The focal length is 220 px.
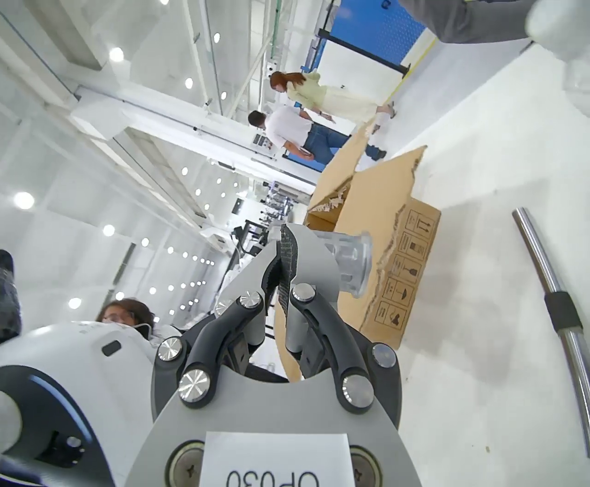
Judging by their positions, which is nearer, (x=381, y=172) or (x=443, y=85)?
(x=381, y=172)

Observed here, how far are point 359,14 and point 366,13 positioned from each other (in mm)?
81

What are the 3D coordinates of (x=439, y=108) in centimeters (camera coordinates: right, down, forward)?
(120.7, -99.6, 160.9)

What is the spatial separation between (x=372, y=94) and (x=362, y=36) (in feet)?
2.65

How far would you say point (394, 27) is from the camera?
2.19 metres

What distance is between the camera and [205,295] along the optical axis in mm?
6615

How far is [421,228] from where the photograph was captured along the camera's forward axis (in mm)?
364

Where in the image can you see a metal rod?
(548,286)

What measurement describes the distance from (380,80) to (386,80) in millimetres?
67

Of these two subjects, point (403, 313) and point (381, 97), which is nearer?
point (403, 313)

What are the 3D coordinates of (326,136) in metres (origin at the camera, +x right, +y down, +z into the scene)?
(0.466, -1.110, 2.428)

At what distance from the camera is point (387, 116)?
272.1 cm

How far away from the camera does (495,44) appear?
118.0cm

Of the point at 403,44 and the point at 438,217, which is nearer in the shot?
the point at 438,217

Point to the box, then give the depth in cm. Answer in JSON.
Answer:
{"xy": [382, 221], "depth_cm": 24.7}

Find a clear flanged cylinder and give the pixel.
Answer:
[349, 264]

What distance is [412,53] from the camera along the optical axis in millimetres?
2360

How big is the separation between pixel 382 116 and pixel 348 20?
3.795ft

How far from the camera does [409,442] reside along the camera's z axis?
26.8cm

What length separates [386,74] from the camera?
2.71m
